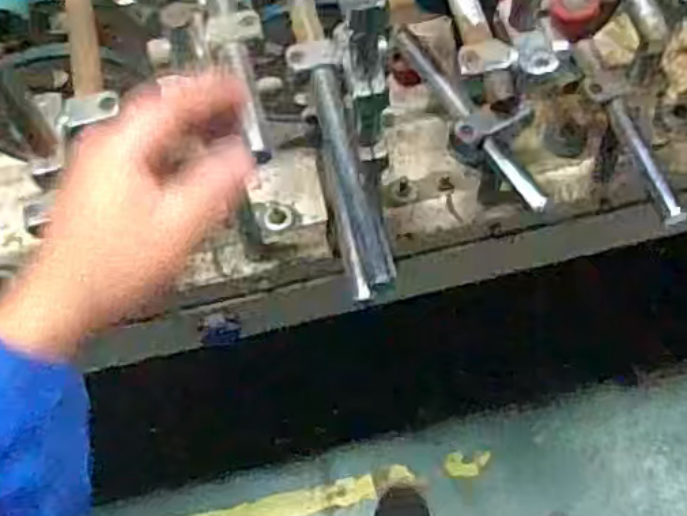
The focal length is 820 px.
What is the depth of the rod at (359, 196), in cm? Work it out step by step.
Edges: (319, 66), (375, 295)
Physical size ≈ 18.9 cm
Apparent size = sqrt((375 - 319)^2 + (295 - 66)^2) = 236 px
Depth = focal length * physical size / apparent size = 820 * 18.9 / 236 = 65.7 cm
